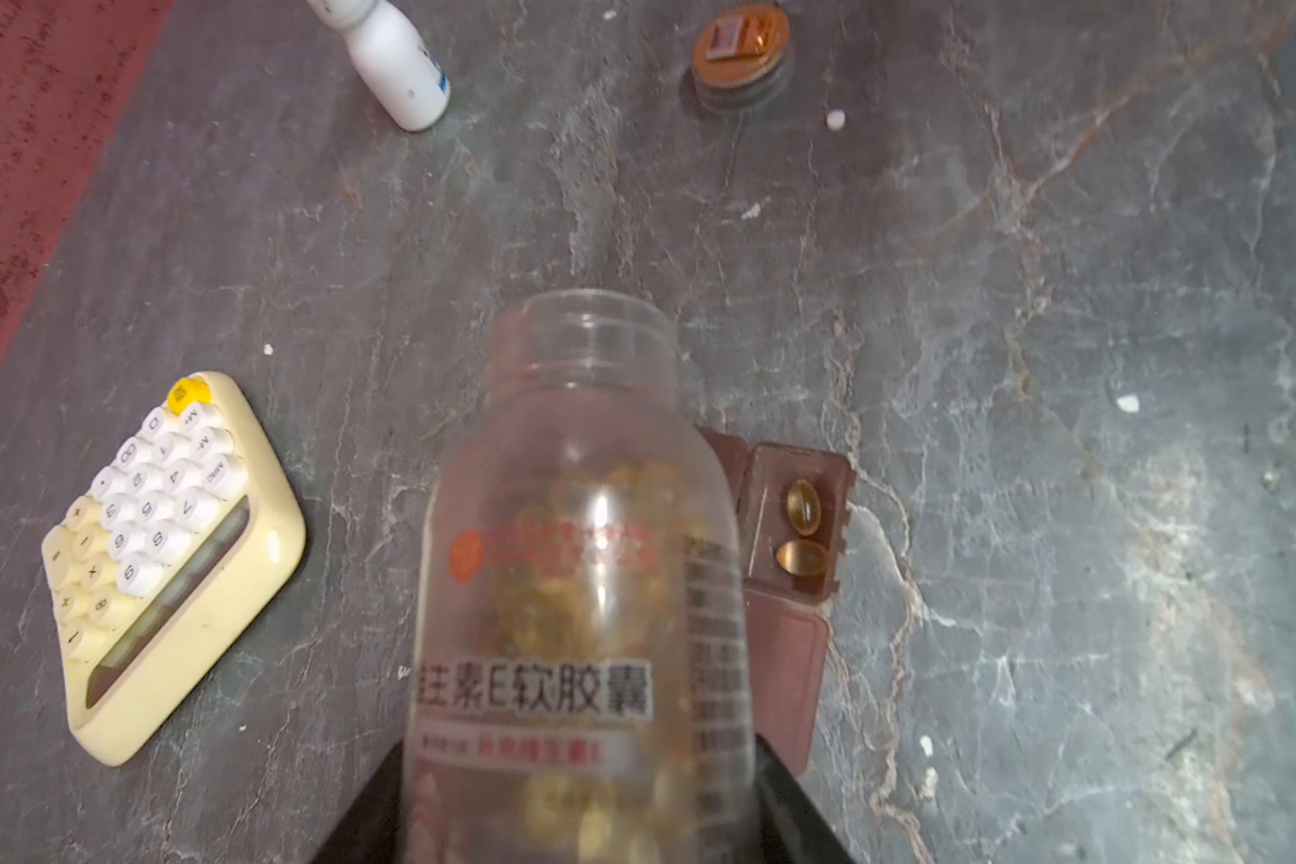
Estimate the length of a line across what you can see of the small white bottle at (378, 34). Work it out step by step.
Actual size ~ 3.1 cm
Edges: (351, 55), (405, 16)
Apparent size = sqrt((405 - 351)**2 + (55 - 16)**2) = 67 px
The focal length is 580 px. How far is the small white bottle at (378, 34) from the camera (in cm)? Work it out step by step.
Distance = focal length * actual size / apparent size = 580 * 3.1 / 67 = 26.8 cm
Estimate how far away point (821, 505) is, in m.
0.160
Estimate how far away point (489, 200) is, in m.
0.276
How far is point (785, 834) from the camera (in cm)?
7.3
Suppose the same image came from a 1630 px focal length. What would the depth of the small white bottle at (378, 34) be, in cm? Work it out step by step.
Distance = focal length * actual size / apparent size = 1630 * 3.1 / 67 = 75.4 cm
